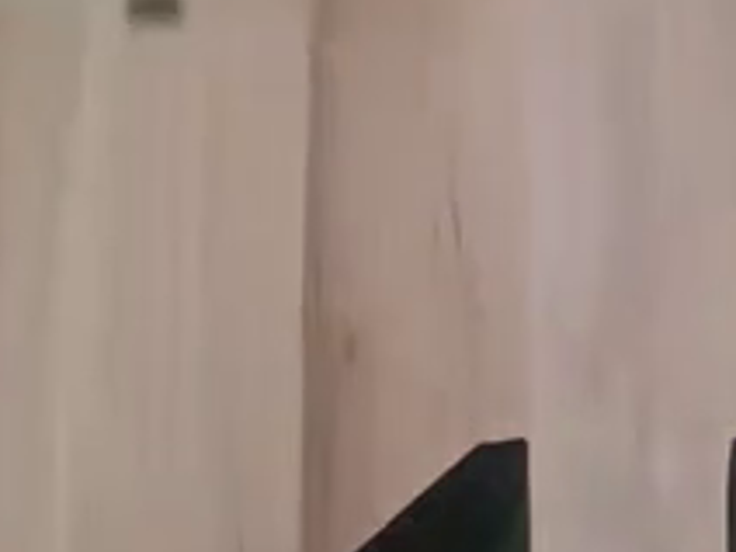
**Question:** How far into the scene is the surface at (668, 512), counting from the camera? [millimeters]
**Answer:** approximately 221 mm

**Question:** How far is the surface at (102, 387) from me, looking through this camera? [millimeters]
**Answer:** approximately 225 mm

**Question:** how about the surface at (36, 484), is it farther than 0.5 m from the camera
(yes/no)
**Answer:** no

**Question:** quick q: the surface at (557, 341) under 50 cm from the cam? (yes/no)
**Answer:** yes

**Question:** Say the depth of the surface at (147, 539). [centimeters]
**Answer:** approximately 21.7 cm

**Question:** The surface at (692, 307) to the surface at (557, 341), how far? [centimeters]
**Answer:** approximately 3.1 cm

